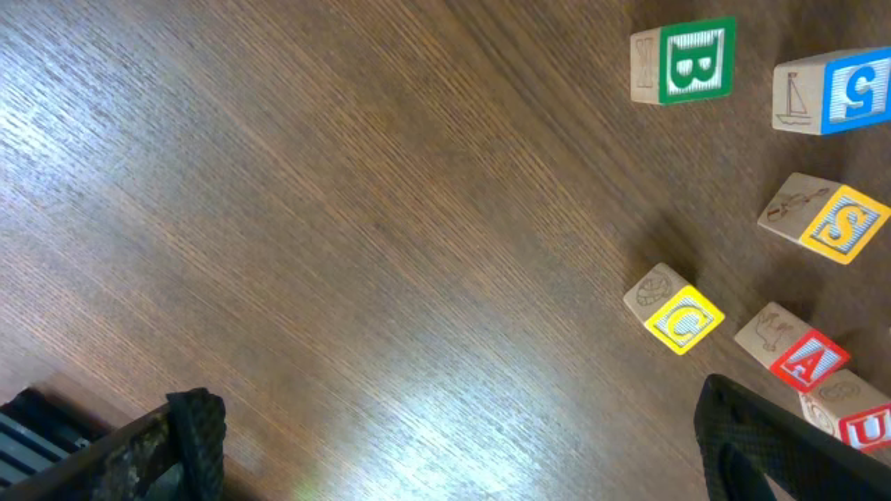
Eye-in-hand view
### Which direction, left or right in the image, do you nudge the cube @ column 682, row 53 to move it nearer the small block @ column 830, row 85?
right

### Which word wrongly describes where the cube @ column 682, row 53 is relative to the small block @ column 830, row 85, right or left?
right

